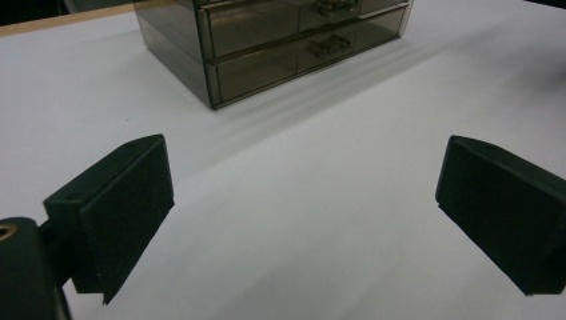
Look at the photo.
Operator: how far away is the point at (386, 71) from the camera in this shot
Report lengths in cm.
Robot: 26.7
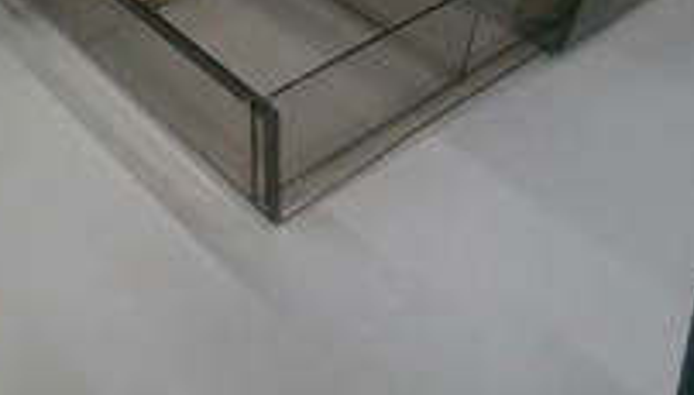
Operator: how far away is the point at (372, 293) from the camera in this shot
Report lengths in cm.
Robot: 14.9
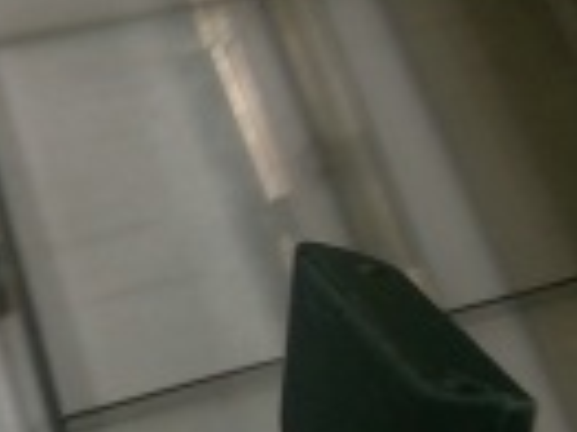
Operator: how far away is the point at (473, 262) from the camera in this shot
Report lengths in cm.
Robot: 19.1
